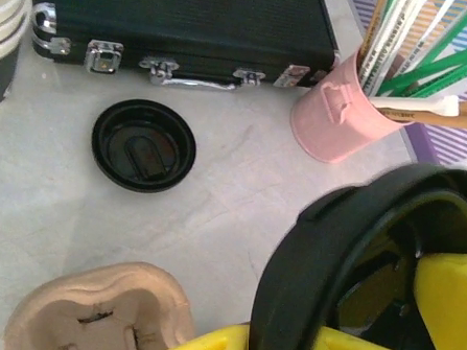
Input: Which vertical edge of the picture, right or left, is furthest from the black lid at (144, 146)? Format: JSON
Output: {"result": "right"}
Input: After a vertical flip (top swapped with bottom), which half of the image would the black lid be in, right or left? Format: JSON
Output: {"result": "left"}
